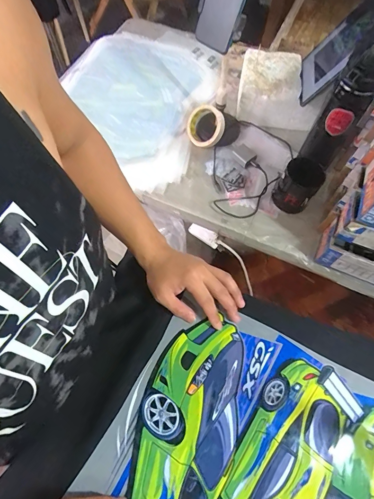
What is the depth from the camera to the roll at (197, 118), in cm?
77.4
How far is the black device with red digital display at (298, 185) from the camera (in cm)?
68.9
